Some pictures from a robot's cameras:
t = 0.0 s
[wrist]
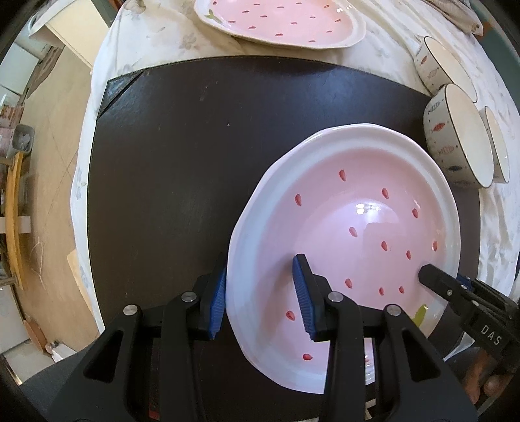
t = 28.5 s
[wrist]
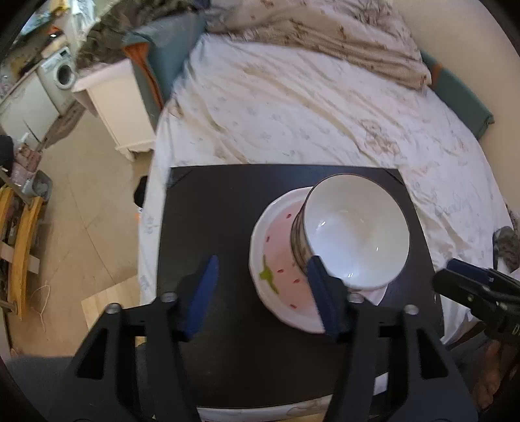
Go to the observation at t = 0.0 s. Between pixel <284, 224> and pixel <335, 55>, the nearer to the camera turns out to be pixel <284, 224>.
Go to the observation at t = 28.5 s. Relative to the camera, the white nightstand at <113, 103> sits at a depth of 0.562m.
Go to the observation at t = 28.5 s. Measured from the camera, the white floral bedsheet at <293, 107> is 0.450m away.
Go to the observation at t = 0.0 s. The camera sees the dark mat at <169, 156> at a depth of 0.131m.
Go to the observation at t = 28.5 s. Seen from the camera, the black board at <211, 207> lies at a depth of 0.302m.
